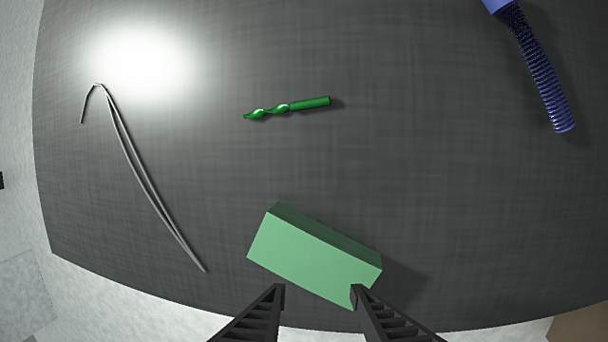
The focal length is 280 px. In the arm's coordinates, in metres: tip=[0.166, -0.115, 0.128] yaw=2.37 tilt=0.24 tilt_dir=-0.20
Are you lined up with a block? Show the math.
Block: at (313, 255)
Where the gripper would land: (328, 252)
Error right in the picture ~ -0.009 m
Error up in the picture ~ -0.003 m
Picture right, in the arm's axes = (cos(yaw), sin(yaw)) = (cos(2.37), sin(2.37)) = (-0.717, 0.697)
Picture up, in the arm's axes = (-sin(yaw), cos(yaw)) = (-0.697, -0.717)
Move = error right * picture right + error up * picture up = -0.009 * (-0.717, 0.697) + (-0.003) * (-0.697, -0.717) = (0.009, -0.004) m
Target = tip + move = (0.166, -0.115) + (0.009, -0.004) = (0.175, -0.119) m
Distance to move = sqrt(0.009**2 + (-0.004)**2) = 0.010 m
Lined up (within 0.02 m)? 0.010 < 0.02, so yes
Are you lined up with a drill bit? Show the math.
Drill bit: at (291, 107)
Where the gripper would land: (328, 252)
Error right in the picture ~ -0.032 m
Error up in the picture ~ 0.094 m
Picture right, in the arm's axes = (cos(yaw), sin(yaw)) = (cos(2.37), sin(2.37)) = (-0.717, 0.697)
Picture up, in the arm's axes = (-sin(yaw), cos(yaw)) = (-0.697, -0.717)
Move = error right * picture right + error up * picture up = -0.032 * (-0.717, 0.697) + 0.094 * (-0.697, -0.717) = (-0.043, -0.090) m
Target = tip + move = (0.166, -0.115) + (-0.043, -0.090) = (0.123, -0.205) m
Distance to move = sqrt((-0.043)**2 + (-0.090)**2) = 0.100 m
Lined up (within 0.02 m)? 0.100 >= 0.02, so no
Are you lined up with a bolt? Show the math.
Bolt: at (536, 63)
Where the gripper would land: (328, 252)
Error right in the picture ~ 0.145 m
Error up in the picture ~ 0.139 m
Picture right, in the arm's axes = (cos(yaw), sin(yaw)) = (cos(2.37), sin(2.37)) = (-0.717, 0.697)
Picture up, in the arm's axes = (-sin(yaw), cos(yaw)) = (-0.697, -0.717)
Move = error right * picture right + error up * picture up = 0.145 * (-0.717, 0.697) + 0.139 * (-0.697, -0.717) = (-0.201, 0.001) m
Target = tip + move = (0.166, -0.115) + (-0.201, 0.001) = (-0.035, -0.114) m
Distance to move = sqrt((-0.201)**2 + 0.001**2) = 0.201 m
Lined up (within 0.02 m)? 0.201 >= 0.02, so no
